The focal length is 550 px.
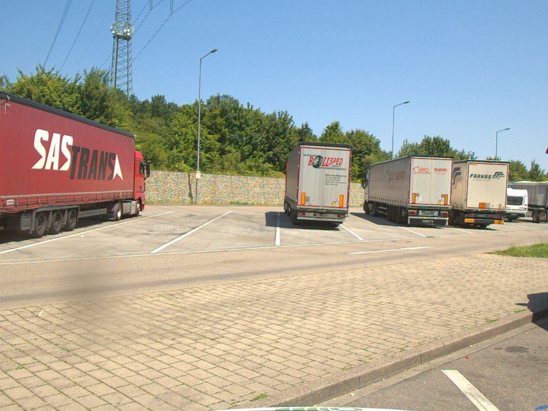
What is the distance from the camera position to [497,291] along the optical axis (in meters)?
8.96

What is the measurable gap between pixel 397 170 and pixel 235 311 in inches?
1172

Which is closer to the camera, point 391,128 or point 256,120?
point 256,120

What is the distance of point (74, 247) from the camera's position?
1610 centimetres

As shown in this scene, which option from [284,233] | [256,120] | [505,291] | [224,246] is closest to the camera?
[505,291]

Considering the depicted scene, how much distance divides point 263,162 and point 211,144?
7.71m

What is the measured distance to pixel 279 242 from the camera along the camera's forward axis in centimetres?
2006

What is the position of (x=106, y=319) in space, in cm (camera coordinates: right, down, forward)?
(-190, 123, 633)

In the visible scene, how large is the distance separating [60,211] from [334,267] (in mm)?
11175

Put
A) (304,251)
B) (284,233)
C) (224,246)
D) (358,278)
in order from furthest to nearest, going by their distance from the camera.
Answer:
(284,233) → (224,246) → (304,251) → (358,278)

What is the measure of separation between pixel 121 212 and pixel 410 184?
16.1m

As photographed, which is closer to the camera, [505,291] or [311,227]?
[505,291]

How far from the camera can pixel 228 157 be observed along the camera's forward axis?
54.3 metres

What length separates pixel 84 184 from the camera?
69.7 feet

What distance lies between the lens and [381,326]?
637 centimetres

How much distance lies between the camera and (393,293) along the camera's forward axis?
856 centimetres

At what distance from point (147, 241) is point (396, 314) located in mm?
12663

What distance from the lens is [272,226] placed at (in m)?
27.5

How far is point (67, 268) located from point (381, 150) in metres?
65.4

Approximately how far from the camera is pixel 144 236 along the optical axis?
1970 centimetres

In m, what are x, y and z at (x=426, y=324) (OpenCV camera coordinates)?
(1.82, 1.36, 6.56)

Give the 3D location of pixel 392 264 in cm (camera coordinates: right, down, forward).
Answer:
(257, 123, 1191)
